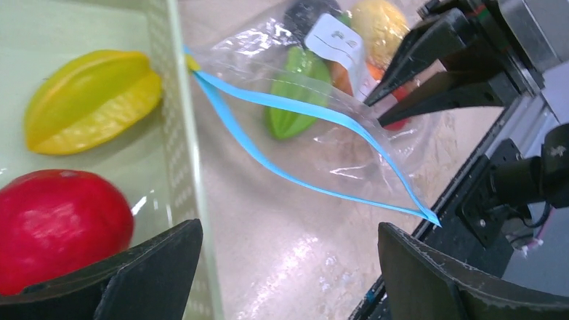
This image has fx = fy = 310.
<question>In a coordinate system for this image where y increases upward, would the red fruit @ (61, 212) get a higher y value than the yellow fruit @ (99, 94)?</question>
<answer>no</answer>
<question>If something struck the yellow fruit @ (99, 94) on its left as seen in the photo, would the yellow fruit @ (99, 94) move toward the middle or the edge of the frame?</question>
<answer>the middle</answer>
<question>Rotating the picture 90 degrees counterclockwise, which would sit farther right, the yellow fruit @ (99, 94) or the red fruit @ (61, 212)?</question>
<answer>the red fruit</answer>
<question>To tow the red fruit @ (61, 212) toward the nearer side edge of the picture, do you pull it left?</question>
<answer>yes</answer>
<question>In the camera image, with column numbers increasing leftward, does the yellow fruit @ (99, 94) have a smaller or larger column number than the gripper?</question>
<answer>larger</answer>
